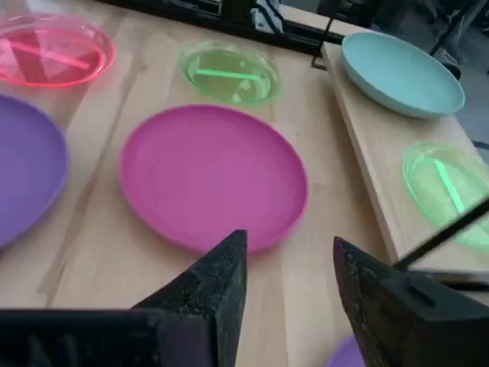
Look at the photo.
Along the approach direction, how far must the gripper still advance to reach the magenta plate located at x=214, y=174? No need to be exact. -> 242 millimeters
To get my fingers lined up with the magenta plate located at x=214, y=174, which way and how far do I move sideways? No need to be exact. -> left by 54 millimeters
